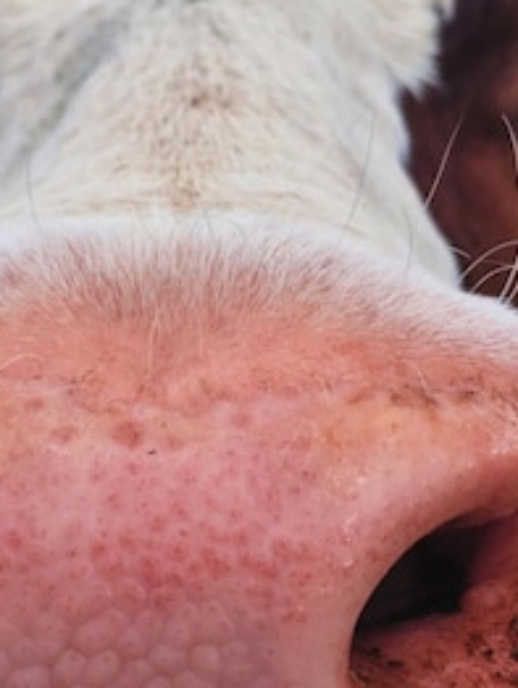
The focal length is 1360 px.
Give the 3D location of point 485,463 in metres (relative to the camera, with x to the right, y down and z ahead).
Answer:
(0.20, 0.11, 1.22)

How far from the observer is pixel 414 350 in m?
1.31

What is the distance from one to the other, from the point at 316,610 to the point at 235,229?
0.51 metres

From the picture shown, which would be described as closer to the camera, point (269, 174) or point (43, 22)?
point (269, 174)

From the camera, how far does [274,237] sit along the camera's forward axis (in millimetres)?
1446

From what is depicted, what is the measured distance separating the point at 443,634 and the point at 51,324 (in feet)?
1.53

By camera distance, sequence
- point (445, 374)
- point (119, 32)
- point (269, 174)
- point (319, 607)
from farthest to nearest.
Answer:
point (119, 32)
point (269, 174)
point (445, 374)
point (319, 607)

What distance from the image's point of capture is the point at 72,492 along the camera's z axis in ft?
3.61

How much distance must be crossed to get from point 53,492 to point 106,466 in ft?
0.16

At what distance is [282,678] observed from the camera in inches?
42.3

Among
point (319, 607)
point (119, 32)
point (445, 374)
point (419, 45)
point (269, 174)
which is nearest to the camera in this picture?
point (319, 607)

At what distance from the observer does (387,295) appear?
1.41m

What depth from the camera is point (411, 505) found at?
3.76 ft

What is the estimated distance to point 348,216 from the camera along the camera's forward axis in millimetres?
1789

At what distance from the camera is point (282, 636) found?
1069 mm

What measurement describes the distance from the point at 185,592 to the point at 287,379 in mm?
223

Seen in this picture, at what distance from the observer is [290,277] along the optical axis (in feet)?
4.44

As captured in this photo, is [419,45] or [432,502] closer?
[432,502]

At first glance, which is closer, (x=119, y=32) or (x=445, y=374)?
(x=445, y=374)

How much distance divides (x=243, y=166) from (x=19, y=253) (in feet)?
1.55

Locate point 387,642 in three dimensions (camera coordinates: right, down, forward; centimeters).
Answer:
(12, 28, 126)

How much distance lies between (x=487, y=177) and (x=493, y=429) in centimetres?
166

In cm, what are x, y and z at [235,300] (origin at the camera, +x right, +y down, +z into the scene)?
(-2, -4, 130)
